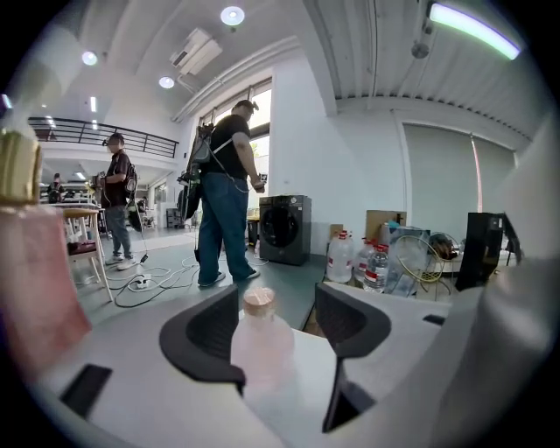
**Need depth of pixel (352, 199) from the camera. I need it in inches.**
approx. 75.7in

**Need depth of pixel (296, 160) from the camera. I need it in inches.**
approx. 89.9in

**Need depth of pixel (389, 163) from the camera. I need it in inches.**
approx. 63.2in

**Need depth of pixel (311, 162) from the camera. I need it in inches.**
approx. 85.3in

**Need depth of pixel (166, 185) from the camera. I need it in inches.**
approx. 186.1in

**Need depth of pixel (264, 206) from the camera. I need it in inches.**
approx. 67.7in

